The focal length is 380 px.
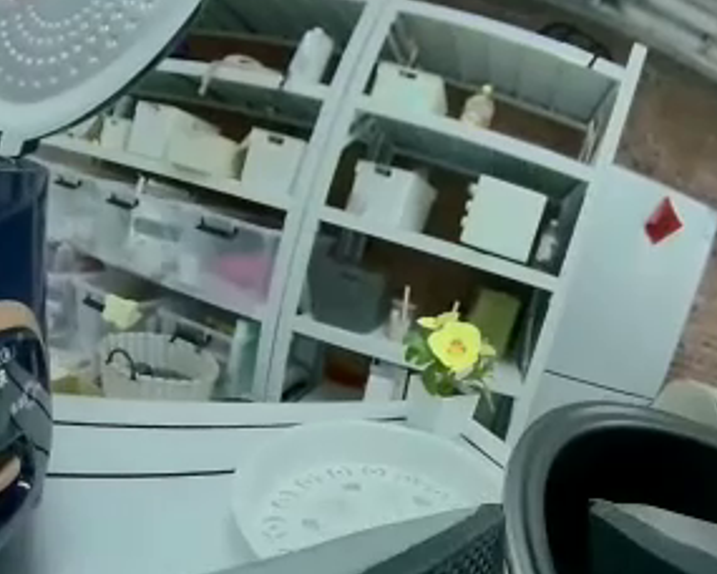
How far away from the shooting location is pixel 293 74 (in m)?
1.543

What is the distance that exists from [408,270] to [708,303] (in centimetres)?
168.3

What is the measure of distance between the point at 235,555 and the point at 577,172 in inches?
52.68

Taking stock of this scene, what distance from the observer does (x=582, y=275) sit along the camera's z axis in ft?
3.888

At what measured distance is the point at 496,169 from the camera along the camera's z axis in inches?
61.04

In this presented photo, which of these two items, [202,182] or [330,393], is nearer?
[202,182]

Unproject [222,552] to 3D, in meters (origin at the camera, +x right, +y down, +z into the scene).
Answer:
(-0.105, 0.169, 0.240)

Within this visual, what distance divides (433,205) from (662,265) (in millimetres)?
1135

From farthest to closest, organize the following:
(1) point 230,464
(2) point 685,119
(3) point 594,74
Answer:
(2) point 685,119 → (3) point 594,74 → (1) point 230,464

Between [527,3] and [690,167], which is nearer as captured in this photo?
[690,167]

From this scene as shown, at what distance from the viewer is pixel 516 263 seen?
49.34 inches

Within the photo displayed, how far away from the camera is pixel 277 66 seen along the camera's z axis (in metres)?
2.104

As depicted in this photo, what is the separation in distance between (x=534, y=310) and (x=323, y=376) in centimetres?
114.0

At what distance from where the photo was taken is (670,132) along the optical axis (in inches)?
58.76

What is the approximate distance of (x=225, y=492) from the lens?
0.303 metres

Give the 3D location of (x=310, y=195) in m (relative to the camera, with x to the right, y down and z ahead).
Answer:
(-0.177, -0.324, 1.441)

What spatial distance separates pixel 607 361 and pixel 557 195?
2.754ft

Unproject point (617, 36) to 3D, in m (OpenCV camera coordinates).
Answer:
(1.241, -1.444, 1.553)

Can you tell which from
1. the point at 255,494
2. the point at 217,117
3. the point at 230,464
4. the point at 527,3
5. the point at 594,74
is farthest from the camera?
the point at 217,117

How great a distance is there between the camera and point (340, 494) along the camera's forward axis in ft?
1.037

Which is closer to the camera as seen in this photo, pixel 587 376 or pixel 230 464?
pixel 230 464

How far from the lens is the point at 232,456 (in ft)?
1.169

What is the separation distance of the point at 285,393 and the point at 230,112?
1.534 metres
